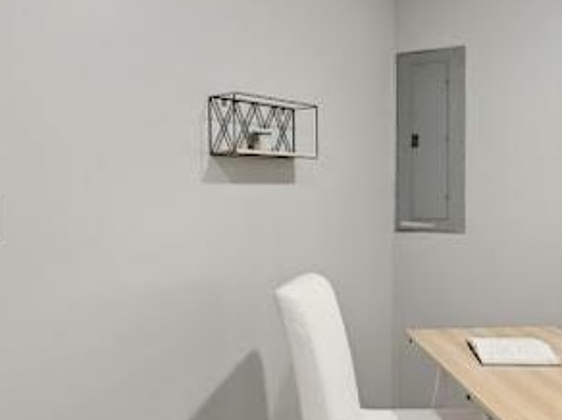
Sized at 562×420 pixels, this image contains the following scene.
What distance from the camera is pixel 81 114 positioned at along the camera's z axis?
2148mm

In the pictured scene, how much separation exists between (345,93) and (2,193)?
171 centimetres

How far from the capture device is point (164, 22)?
2385mm

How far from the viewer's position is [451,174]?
3.36 metres

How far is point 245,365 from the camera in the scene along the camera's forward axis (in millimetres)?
2726

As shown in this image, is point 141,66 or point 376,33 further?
point 376,33

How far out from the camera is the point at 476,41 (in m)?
3.28

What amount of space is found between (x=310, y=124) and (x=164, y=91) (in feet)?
2.66

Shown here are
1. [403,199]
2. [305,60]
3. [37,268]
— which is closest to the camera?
[37,268]

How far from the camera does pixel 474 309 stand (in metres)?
3.28

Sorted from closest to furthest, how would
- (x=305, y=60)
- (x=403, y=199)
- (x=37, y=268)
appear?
(x=37, y=268) < (x=305, y=60) < (x=403, y=199)

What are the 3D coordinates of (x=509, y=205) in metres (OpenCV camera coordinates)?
(1.07, -0.02, 3.17)

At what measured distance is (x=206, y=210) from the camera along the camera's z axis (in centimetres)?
255

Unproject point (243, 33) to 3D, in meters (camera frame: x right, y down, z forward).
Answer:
(-0.13, -0.66, 2.69)

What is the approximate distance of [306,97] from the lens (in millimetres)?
3006

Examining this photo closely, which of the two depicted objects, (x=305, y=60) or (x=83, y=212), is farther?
(x=305, y=60)

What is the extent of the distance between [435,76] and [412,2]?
41 cm

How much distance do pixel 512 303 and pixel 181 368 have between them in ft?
5.17

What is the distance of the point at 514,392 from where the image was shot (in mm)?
1688

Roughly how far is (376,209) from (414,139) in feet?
1.34

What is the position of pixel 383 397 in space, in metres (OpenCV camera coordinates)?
(0.53, 0.96, 3.52)

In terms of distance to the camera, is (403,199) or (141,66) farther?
(403,199)

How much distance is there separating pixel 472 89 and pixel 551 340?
4.74ft
